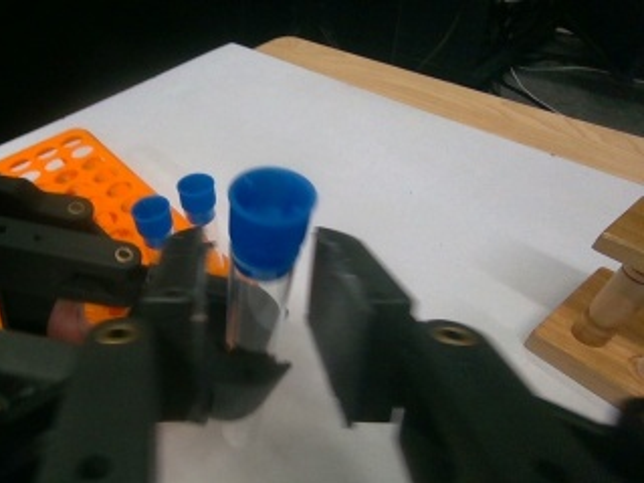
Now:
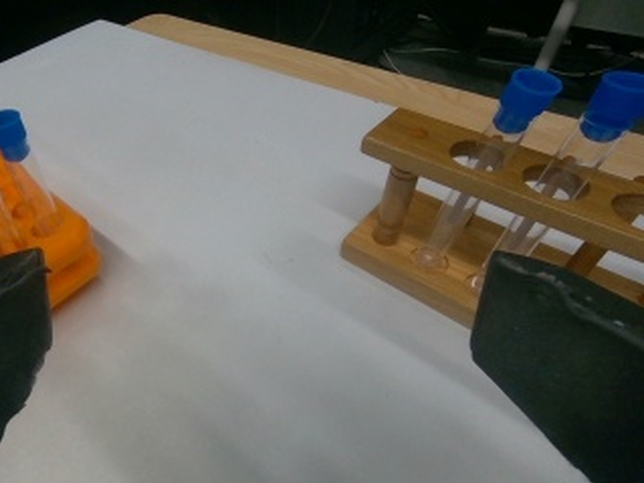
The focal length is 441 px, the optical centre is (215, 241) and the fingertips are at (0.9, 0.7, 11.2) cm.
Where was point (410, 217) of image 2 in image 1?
[635, 321]
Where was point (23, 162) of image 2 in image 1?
[206, 227]
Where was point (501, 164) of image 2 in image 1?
out of view
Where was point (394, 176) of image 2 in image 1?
[630, 278]
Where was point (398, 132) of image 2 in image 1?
[641, 229]
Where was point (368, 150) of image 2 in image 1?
[601, 246]
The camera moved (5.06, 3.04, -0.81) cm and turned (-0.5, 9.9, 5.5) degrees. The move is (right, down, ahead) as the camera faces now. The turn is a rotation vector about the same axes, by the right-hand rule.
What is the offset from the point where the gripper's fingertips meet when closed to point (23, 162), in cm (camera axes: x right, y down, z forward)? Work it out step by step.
Same point in image 1: (206, 227)
Lens distortion: small
Without the rotation = (206, 227) rotated by (0.5, -9.9, -5.5) degrees = (127, 227)
Parallax in x = 127 - 23 = 104 px
Pixels from centre = 127 - 215 = -88 px
Depth = (focal length × move right - pixels from centre × move ahead) / parallax = (441 × 5.06 - (-88) × (-0.81)) / 104 = (2231.46 - 71.28) / 104 = 2160.18 / 104 = 20.8 cm
Right of the camera = (x - centre x) × depth / focal length = (23 - 215) × 20.8 / 441 = -9.1 cm
Down from the camera = (y - centre y) × depth / focal length = (162 - 241) × 20.8 / 441 = -3.7 cm
Offset = (right, down, depth) - fingertips = (-9.1, -3.7, 20.8) - (0.9, 0.7, 11.2) = (-10.0, -4.4, 9.6) cm
Between the fingers? no
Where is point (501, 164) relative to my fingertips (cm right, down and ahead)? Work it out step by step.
Same point in image 1: out of view, so can't triangulate
Depth by eye ≈ 17.9 cm
Right of the camera ≈ 11.8 cm
Down from the camera ≈ -3.2 cm
Offset = (right, down, depth) - fingertips = (11.8, -3.2, 17.9) - (0.9, 0.7, 11.2) = (10.9, -3.9, 6.7) cm
Between the fingers? no
